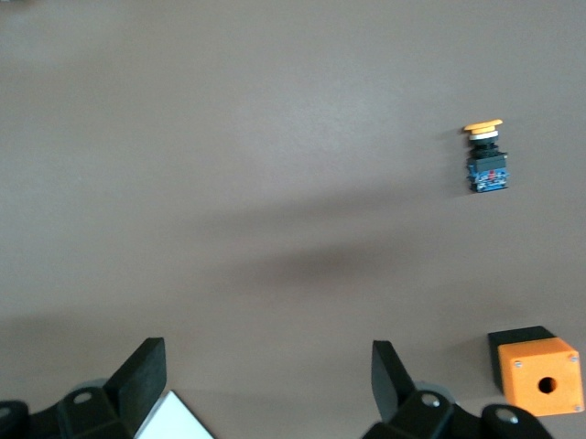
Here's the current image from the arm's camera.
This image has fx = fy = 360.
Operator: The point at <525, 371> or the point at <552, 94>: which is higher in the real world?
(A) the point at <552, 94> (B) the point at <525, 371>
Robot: B
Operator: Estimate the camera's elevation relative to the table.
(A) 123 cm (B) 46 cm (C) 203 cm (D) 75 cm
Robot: B
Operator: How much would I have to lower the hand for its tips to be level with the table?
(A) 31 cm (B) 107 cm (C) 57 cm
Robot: A
